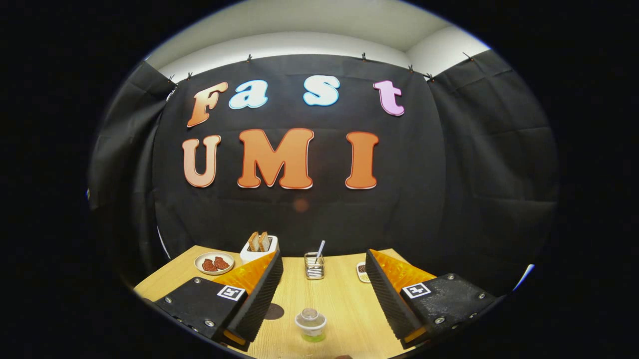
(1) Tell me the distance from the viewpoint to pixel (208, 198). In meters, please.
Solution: The depth is 0.696m.
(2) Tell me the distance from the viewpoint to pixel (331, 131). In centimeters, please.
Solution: Looks like 68.3cm.
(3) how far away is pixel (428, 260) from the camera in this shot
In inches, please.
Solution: Roughly 29.2in from the viewpoint.
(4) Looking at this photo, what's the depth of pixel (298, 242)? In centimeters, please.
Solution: Approximately 71.2cm.
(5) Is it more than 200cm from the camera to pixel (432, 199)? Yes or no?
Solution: no
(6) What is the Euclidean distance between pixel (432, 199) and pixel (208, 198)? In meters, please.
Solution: I'd say 1.170m.
